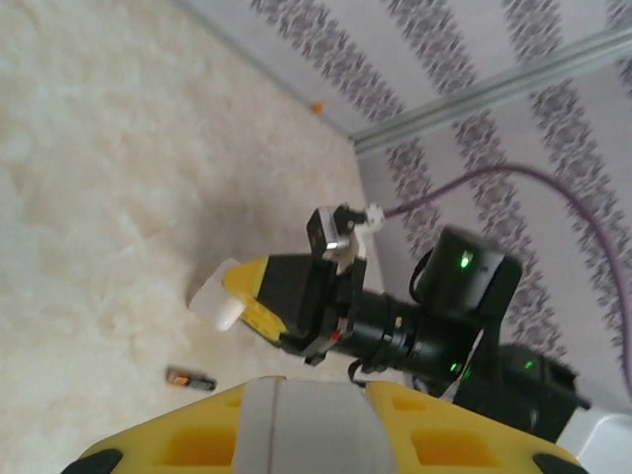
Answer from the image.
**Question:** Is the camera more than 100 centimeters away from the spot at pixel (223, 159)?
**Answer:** Nope.

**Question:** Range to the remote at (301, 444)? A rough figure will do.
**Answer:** About 6 centimeters.

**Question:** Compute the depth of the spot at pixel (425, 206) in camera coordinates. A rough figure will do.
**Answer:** About 86 centimeters.

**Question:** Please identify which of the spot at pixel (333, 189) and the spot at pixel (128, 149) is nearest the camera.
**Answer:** The spot at pixel (128, 149).

